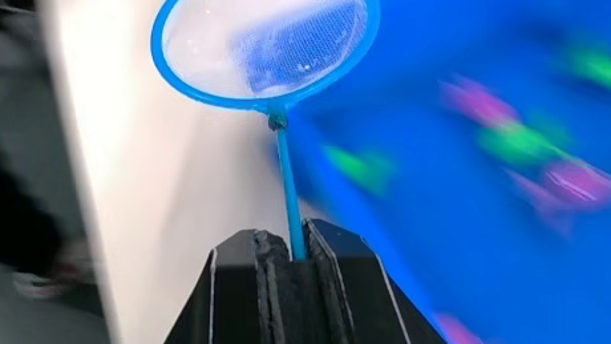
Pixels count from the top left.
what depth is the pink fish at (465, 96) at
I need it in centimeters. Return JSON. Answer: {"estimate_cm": 28.7}
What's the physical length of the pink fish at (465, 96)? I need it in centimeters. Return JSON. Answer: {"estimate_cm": 4.2}
